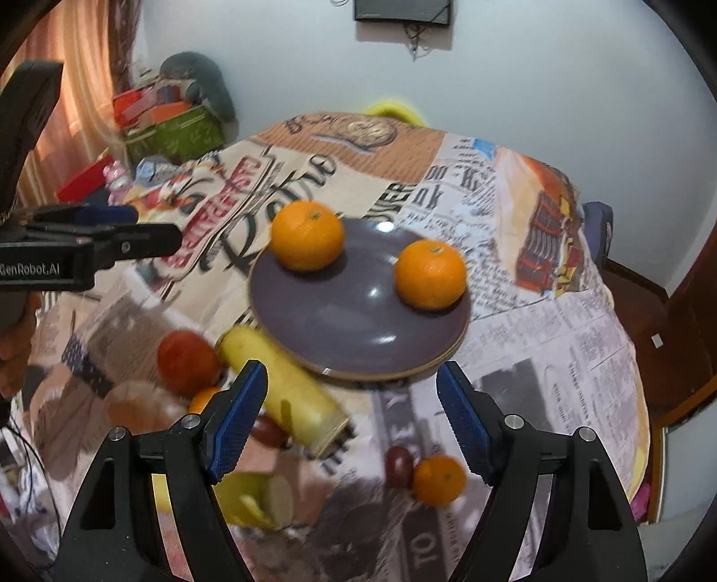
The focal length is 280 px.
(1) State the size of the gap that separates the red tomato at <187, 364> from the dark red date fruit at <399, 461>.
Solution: About 12 cm
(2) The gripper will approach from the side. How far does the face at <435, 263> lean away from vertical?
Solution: About 72 deg
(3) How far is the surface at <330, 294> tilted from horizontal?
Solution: About 3 deg
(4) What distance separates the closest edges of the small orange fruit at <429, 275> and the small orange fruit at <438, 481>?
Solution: About 11 cm
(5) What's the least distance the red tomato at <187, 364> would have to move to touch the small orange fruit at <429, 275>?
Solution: About 15 cm
